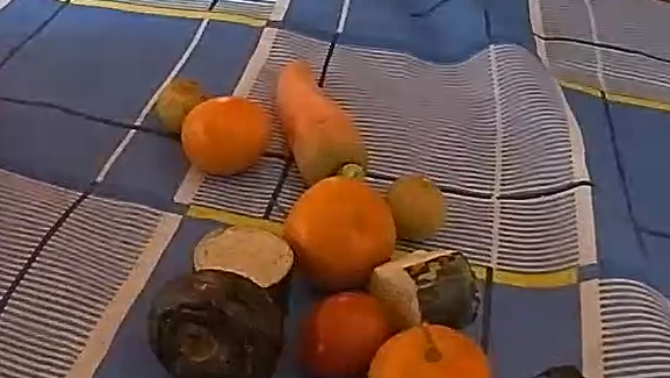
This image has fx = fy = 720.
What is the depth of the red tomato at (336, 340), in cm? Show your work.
Actual size ≈ 3.2 cm
Endpoints: (310, 374), (373, 296)
Size in the image = √((373 - 310)² + (374 - 296)²) = 100 px
Depth = focal length × actual size / size in the image = 720 × 3.2 / 100 = 23.0 cm
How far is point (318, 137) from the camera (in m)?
0.298
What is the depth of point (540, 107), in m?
0.327
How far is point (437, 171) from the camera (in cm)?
32.0
